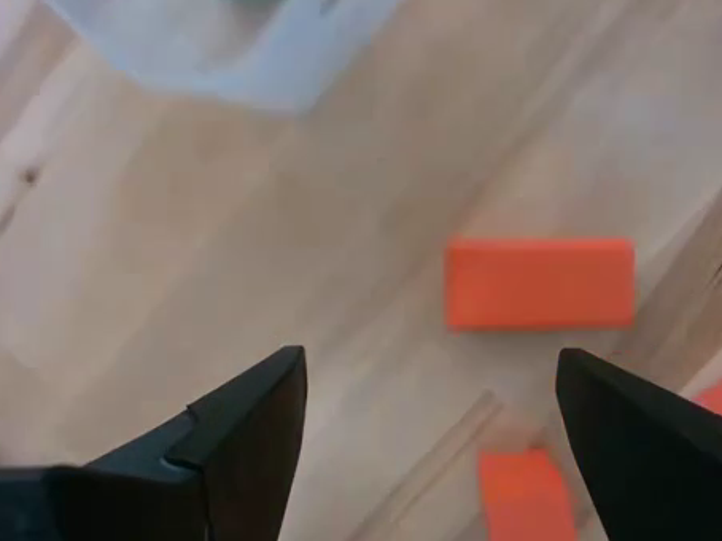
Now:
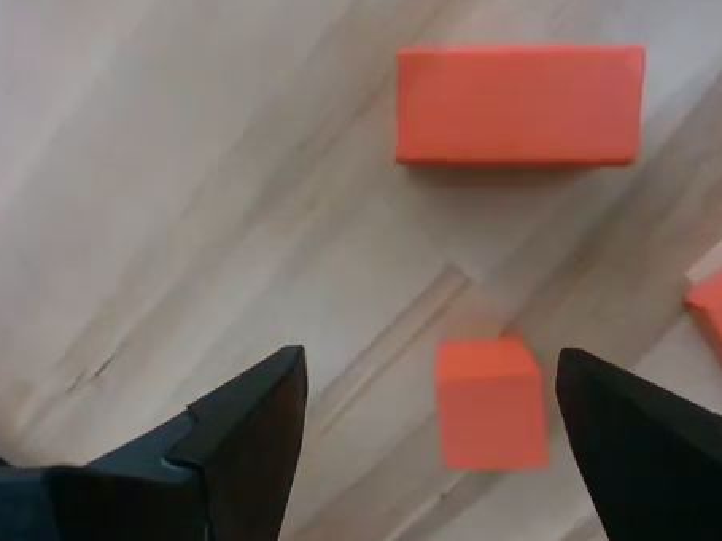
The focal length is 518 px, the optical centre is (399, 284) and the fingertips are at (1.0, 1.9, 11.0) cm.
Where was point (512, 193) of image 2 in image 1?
[535, 336]
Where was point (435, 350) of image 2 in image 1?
[477, 460]
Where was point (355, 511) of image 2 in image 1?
out of view
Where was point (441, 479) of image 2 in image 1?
out of view
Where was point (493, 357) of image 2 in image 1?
[524, 467]
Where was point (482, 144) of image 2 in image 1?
[515, 315]
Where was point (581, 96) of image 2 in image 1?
[589, 278]
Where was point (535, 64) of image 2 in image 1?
[553, 258]
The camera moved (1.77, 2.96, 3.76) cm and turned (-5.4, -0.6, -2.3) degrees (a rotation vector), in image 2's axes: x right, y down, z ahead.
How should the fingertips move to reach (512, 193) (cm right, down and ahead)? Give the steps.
Same point in image 1: (535, 336)
Lens distortion: small
Without the rotation = (535, 336) rotated by (5.4, 0.6, 2.3) degrees = (539, 293)
Disparity in y = 293 - 193 = 100 px
Pixels from centre = 293 - 284 = 9 px
Depth = (focal length * move down - pixels from centre * move ahead) / disparity = (518 * 2.96 - 9 * 3.76) / 100 = (1533.28 - 33.84) / 100 = 1499.44 / 100 = 15.0 cm
Right of the camera = (x - centre x) * depth / focal length = (512 - 399) * 15.0 / 518 = 3.3 cm
Down from the camera = (y - centre y) * depth / focal length = (193 - 284) * 15.0 / 518 = -2.6 cm
From the fingertips = (right, down, depth) - fingertips = (3.3, -2.6, 15.0) - (1.0, 1.9, 11.0) = (2.3, -4.5, 4.0) cm
Would closing now pinch that exact spot? no
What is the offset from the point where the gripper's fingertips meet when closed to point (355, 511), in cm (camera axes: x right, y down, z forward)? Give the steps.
Same point in image 1: out of view, so can't triangulate
Estimated depth ≈ 17.6 cm
Right of the camera = (x - centre x) * depth / focal length = (355 - 399) * 17.6 / 518 = -1.5 cm
Down from the camera = (y - centre y) * depth / focal length = (511 - 284) * 17.6 / 518 = 7.7 cm
From the fingertips = (right, down, depth) - fingertips = (-1.5, 7.7, 17.6) - (1.0, 1.9, 11.0) = (-2.5, 5.8, 6.6) cm
Would closing now pinch that exact spot? no
